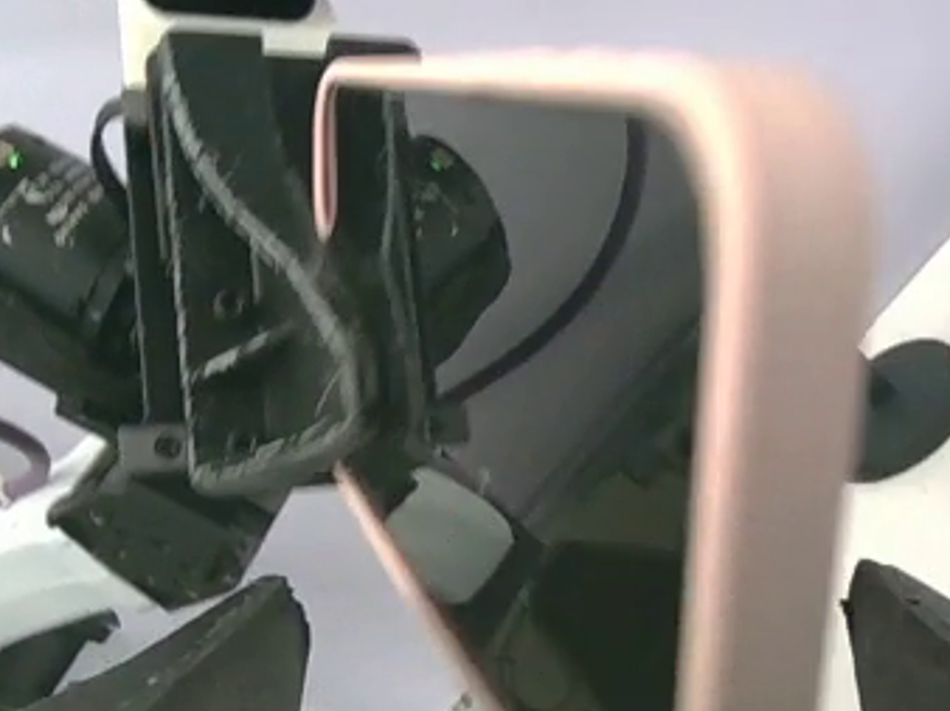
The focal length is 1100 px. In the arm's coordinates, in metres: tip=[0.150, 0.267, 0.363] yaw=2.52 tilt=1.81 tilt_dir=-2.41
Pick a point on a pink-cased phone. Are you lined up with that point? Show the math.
Pink-cased phone: at (774, 161)
Where the gripper would land if it went straight down: below the image
Gap right in the image ≈ 0.060 m
Gap up in the image ≈ -0.047 m (measured in the arm's xy plane; from this camera angle, the point appears above the landing spot)
Image right, in the arm's axes = (cos(yaw), sin(yaw)) = (cos(2.52), sin(2.52)) = (-0.813, 0.582)
Image up, in the arm's axes = (-sin(yaw), cos(yaw)) = (-0.582, -0.813)
Move = gap right × image right + gap up × image up = 0.060 × (-0.813, 0.582) + (-0.047) × (-0.582, -0.813) = (-0.021, 0.073) m
Target = tip + move = (0.150, 0.267) + (-0.021, 0.073) = (0.129, 0.340) m
Length of the move = √((-0.021)² + 0.073²) = 0.076 m
Lined up (within 0.02 m)? 0.076 ≥ 0.02, so no
